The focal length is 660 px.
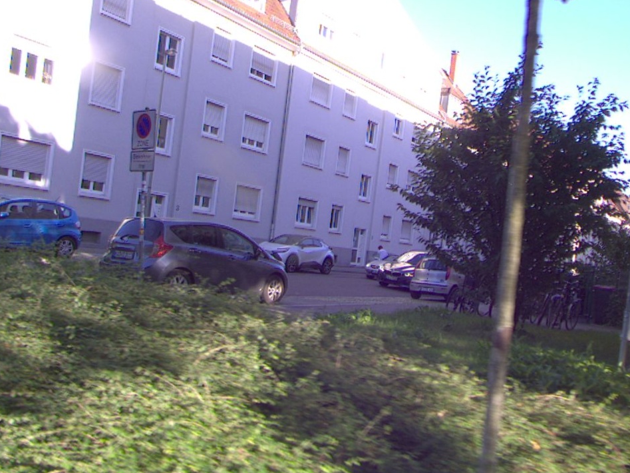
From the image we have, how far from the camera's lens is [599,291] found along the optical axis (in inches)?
697

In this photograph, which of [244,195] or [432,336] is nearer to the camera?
[432,336]

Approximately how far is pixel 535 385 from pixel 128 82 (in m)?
21.4

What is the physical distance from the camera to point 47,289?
15.4ft

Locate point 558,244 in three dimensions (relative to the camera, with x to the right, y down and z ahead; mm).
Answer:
(4193, 135, 10953)

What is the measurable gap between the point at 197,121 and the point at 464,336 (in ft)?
64.6

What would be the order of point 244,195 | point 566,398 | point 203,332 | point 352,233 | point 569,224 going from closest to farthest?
point 203,332 → point 566,398 → point 569,224 → point 244,195 → point 352,233

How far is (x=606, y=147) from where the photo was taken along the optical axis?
38.7ft

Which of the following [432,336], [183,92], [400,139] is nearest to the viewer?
[432,336]

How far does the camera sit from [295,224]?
1311 inches

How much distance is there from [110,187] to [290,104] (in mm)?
10598

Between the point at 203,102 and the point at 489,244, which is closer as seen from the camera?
the point at 489,244

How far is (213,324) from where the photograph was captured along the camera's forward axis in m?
4.76

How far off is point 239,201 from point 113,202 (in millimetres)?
6806

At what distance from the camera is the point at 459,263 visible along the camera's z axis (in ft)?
42.2

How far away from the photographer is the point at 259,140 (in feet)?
102

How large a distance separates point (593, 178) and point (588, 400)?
18.7 feet

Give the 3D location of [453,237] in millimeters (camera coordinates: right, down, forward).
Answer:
(2472, 21, 11489)

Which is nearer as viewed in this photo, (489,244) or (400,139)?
(489,244)

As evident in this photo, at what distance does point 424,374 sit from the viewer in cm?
746

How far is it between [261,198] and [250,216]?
0.99 meters

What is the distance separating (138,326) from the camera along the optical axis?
4514 mm

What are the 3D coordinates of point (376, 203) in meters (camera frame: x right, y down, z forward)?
(3.76, -1.91, 39.34)
